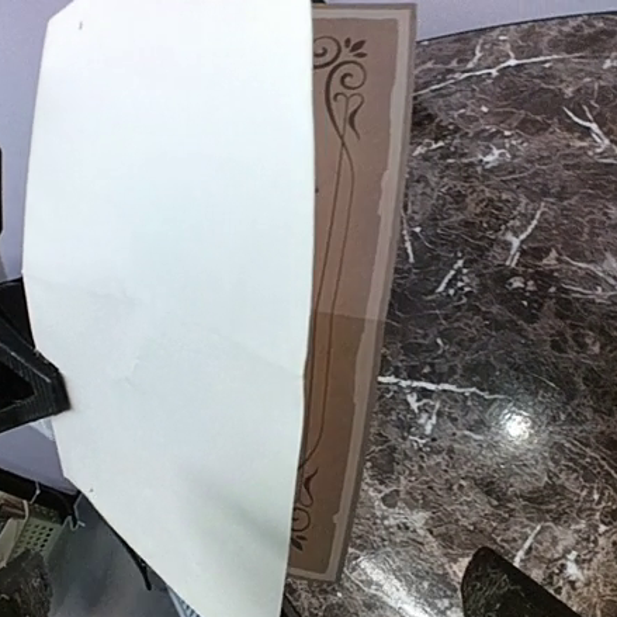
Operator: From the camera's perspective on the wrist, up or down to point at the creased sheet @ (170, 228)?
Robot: Up
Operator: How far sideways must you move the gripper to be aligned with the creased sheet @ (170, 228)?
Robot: 0.7 inches to the left
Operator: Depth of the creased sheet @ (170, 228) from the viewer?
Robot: 4.0 inches
